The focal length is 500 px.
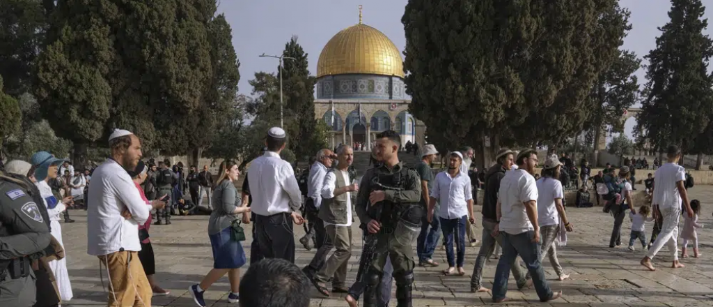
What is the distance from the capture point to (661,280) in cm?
640

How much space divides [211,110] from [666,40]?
101 ft

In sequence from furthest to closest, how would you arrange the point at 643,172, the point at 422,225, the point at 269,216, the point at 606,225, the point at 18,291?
the point at 643,172 > the point at 606,225 > the point at 422,225 > the point at 269,216 > the point at 18,291

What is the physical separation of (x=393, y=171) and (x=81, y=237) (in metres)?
8.92

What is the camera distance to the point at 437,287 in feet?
19.8

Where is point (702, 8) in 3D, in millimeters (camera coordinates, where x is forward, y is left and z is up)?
(33469, -23209, 9700)

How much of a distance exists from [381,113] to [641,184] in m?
32.5

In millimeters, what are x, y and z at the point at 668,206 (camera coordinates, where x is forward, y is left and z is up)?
(6859, -4287, -733)

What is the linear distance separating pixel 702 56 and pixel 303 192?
3581 centimetres

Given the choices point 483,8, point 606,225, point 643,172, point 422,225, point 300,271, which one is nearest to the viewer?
point 300,271

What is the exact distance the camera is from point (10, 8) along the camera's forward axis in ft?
86.4

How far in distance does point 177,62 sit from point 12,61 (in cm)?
989

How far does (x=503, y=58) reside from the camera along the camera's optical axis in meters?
22.6

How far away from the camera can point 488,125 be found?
73.0ft

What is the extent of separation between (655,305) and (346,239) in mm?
3314

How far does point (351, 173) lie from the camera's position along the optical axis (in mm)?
6598

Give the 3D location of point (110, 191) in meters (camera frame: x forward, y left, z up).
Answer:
(3.52, 1.74, -0.27)

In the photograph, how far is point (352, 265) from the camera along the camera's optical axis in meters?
7.48

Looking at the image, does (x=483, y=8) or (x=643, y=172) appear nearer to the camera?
(x=483, y=8)

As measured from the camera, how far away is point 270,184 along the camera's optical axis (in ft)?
15.4

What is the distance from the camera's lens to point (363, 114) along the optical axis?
5656 centimetres

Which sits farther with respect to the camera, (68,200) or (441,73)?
(441,73)
